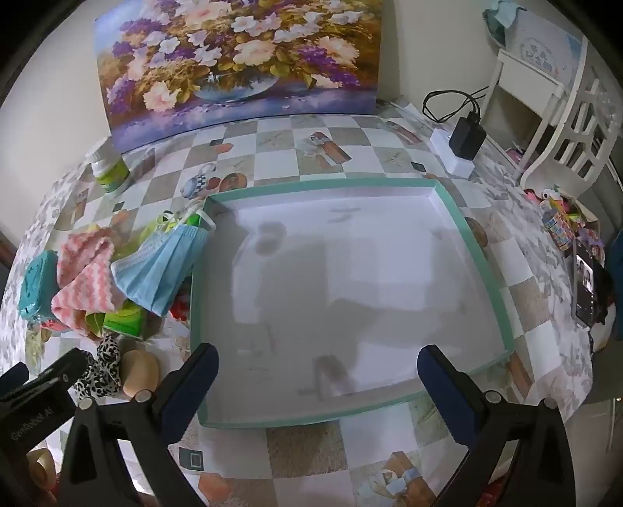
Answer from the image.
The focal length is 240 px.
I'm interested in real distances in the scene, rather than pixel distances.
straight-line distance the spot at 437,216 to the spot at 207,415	34.0 cm
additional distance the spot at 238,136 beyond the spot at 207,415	19.2 cm
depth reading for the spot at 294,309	21.6 cm
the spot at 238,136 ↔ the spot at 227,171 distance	10.4 cm
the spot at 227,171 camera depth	31.1 cm
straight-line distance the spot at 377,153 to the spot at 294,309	28.1 cm
